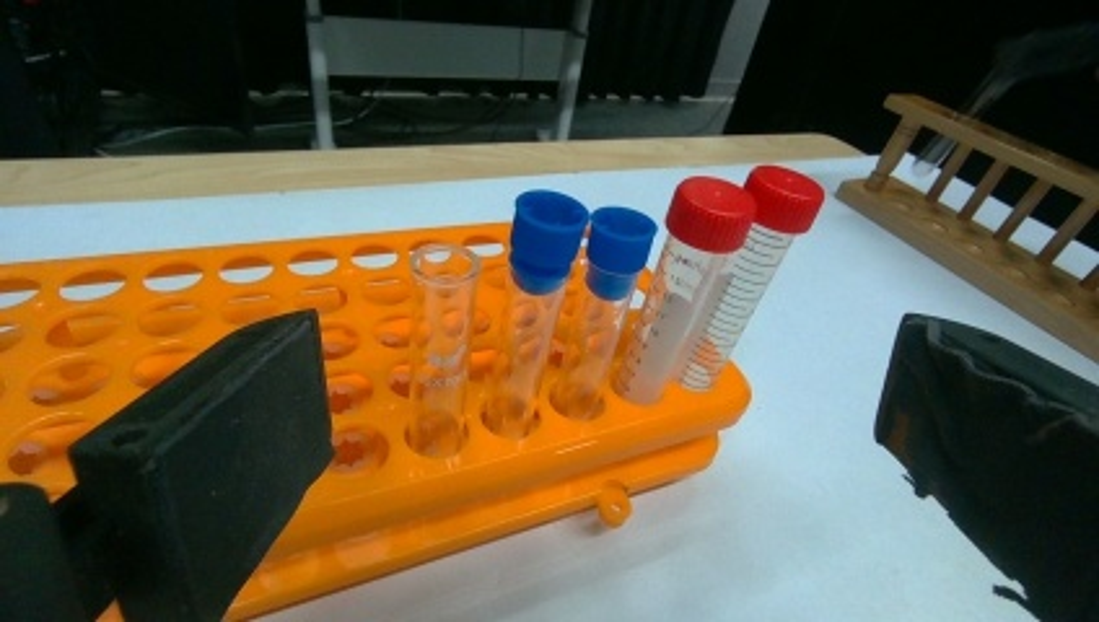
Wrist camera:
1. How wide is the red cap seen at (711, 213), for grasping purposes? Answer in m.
0.020 m
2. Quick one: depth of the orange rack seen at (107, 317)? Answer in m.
0.175 m
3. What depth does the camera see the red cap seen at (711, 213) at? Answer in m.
0.136 m
